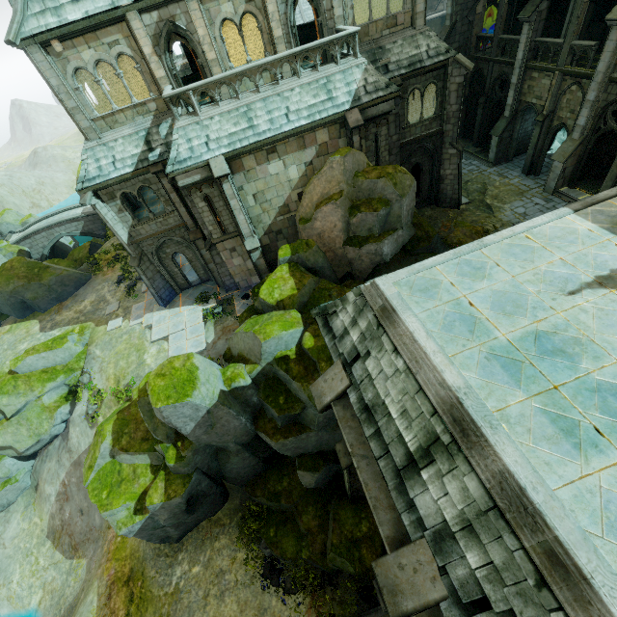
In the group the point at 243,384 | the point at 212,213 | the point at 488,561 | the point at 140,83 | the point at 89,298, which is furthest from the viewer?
the point at 140,83

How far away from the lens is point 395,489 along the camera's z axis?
5.20 meters

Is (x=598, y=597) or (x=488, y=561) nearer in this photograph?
(x=598, y=597)

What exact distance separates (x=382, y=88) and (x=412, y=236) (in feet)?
23.7

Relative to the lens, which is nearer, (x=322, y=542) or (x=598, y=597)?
(x=598, y=597)

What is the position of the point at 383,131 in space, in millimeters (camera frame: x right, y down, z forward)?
(3977, -9417, 16422)

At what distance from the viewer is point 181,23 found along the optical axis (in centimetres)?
1376

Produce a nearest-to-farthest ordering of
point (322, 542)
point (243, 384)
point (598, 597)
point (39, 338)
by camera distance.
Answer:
point (598, 597) < point (243, 384) < point (322, 542) < point (39, 338)

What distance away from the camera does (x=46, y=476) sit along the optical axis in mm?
20078

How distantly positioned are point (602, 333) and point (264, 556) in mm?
15571

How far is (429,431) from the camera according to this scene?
4.85m

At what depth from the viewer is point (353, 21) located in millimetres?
15508

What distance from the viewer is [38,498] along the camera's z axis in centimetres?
2052

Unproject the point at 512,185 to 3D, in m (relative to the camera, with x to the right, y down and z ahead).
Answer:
(15.49, -9.34, 23.44)

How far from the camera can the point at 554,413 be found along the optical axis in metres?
4.09

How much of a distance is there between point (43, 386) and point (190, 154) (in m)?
17.4

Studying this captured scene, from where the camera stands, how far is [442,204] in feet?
74.7

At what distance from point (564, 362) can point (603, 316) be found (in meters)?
1.15

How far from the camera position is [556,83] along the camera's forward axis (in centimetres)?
1950

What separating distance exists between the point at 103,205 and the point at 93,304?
11137 millimetres

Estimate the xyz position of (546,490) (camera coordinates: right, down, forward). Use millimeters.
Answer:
(2744, 2099, 3562)

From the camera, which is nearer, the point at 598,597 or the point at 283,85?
the point at 598,597

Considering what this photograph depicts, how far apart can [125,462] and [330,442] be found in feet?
29.4
